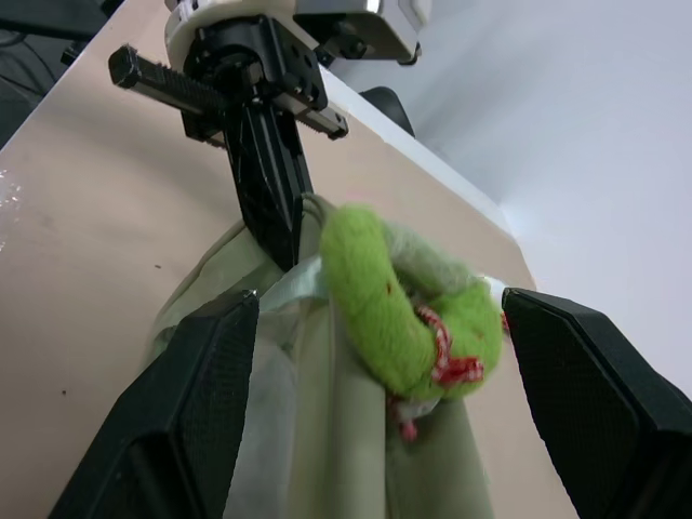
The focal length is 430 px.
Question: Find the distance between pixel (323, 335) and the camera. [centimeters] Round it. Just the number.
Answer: 12

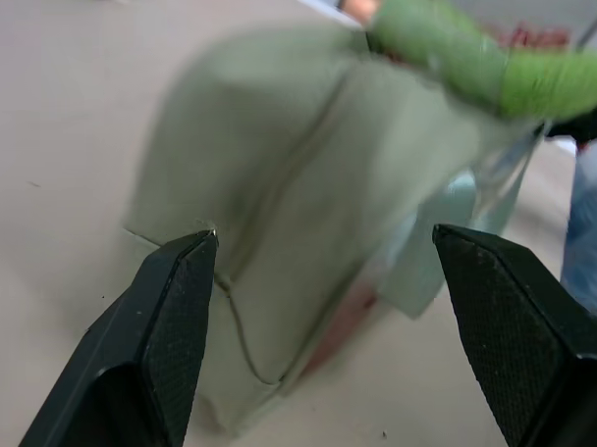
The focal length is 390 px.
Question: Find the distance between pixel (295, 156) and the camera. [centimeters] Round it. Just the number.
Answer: 11

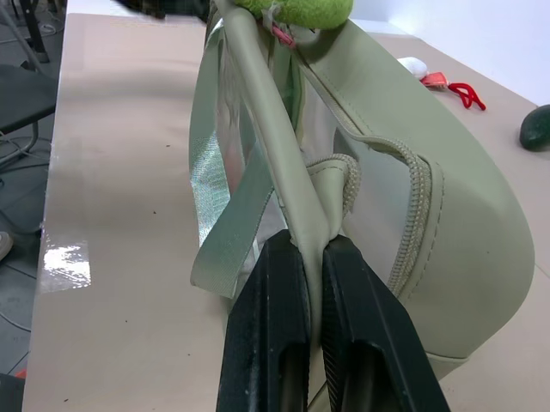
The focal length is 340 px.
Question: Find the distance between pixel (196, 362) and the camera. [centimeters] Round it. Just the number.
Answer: 19

